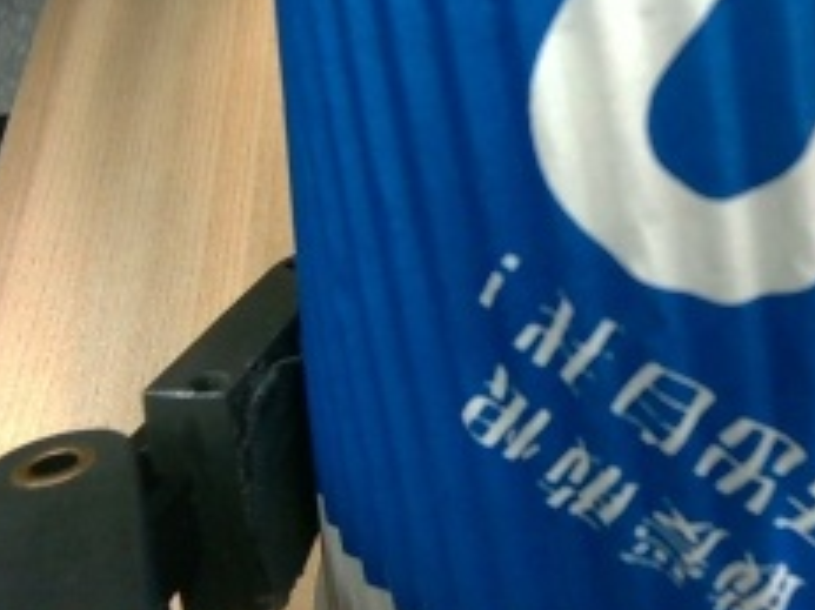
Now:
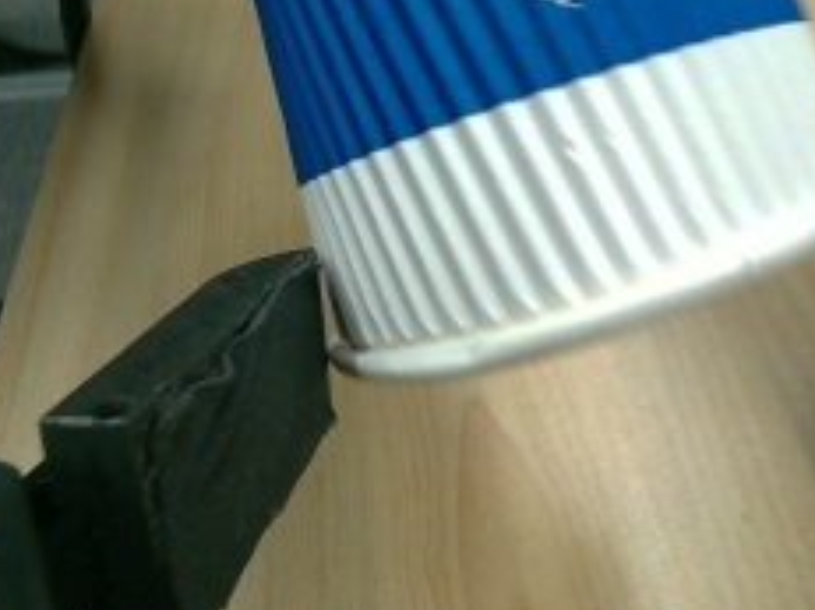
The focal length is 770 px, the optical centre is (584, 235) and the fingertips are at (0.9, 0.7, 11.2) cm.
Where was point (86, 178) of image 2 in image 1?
[89, 5]
